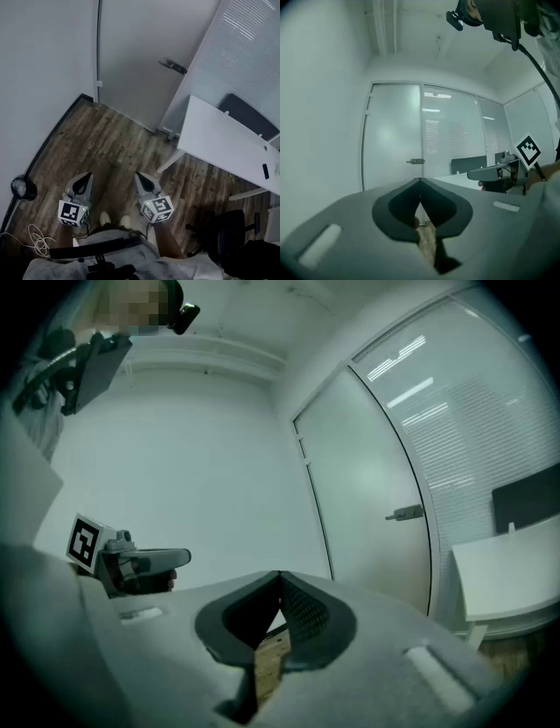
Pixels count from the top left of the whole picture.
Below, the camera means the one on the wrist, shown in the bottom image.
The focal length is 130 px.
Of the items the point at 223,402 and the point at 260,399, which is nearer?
the point at 223,402

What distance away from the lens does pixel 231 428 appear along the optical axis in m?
1.352

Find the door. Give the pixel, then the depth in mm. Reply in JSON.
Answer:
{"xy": [368, 499], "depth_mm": 870}

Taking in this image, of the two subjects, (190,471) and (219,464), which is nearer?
(190,471)

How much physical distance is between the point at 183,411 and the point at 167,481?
0.893 meters

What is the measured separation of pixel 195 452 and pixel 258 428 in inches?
32.77

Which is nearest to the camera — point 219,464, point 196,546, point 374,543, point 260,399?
point 374,543

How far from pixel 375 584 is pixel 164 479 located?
196.2cm

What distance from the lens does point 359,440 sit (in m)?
0.865

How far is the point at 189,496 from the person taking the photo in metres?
1.000

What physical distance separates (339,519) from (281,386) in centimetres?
200.5

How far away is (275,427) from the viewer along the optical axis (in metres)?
1.657

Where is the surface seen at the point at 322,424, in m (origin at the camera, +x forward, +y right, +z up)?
(1.134, 0.385, 0.760)

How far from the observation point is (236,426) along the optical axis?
138.9cm

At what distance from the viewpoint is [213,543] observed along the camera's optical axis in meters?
1.002

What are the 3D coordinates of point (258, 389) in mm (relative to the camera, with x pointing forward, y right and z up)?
(1754, -393, 1870)

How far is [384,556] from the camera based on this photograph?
2.528 ft

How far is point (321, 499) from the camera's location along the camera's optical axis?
1.254 metres
